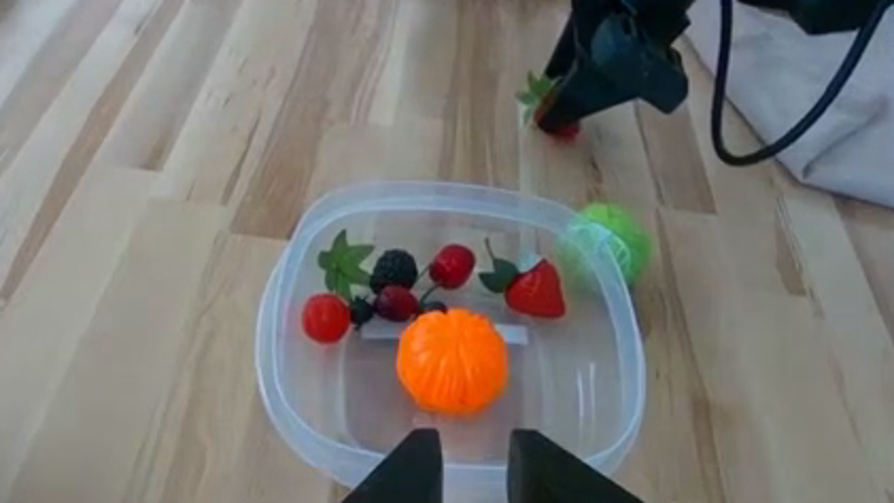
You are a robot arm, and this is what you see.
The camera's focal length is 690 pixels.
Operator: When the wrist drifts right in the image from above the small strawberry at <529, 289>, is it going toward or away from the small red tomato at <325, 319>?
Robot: Away from
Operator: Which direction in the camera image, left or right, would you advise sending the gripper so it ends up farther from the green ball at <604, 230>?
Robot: Left
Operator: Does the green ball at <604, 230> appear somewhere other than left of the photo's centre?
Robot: Yes
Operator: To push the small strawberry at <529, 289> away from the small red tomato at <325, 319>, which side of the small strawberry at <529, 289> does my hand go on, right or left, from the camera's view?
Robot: Left
